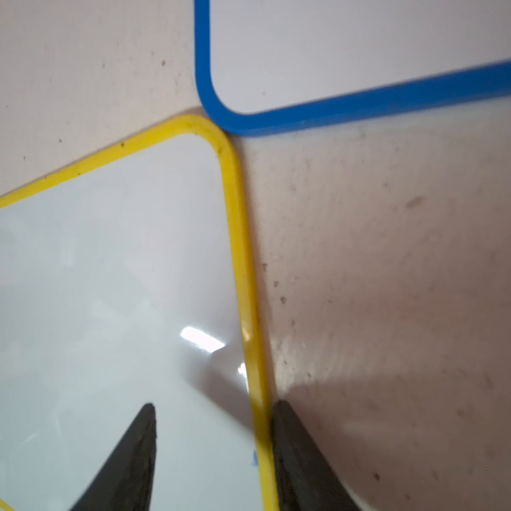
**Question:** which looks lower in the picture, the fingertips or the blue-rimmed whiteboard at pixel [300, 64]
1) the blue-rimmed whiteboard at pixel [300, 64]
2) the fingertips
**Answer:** 2)

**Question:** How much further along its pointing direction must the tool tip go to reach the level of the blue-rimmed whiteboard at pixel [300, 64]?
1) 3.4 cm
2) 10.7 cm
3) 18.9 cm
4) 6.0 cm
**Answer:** 1)

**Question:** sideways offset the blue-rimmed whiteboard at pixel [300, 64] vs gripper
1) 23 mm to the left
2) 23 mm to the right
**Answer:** 2)

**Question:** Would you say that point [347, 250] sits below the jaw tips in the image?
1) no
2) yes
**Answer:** 1)

